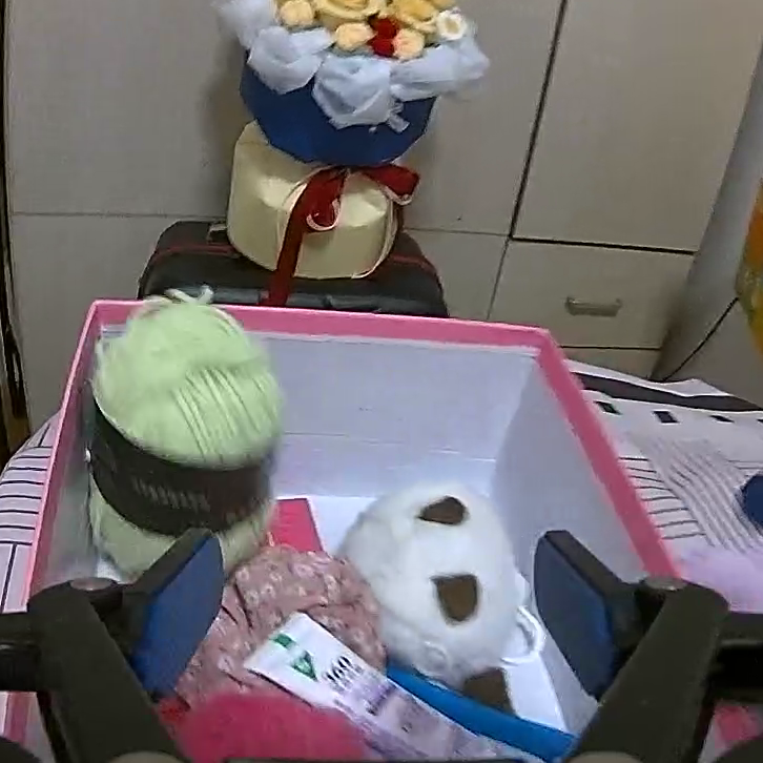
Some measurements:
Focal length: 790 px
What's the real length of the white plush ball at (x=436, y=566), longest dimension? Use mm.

Roughly 80 mm.

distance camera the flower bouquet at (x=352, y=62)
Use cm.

Looks like 66.3 cm.

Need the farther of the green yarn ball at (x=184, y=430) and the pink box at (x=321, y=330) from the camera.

The pink box, it's more distant.

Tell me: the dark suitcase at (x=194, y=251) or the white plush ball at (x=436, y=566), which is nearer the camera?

The white plush ball is closer.

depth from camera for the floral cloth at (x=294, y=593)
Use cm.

The floral cloth at (x=294, y=593) sits about 28.7 cm away.

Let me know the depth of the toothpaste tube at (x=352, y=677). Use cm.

Approximately 25.7 cm.

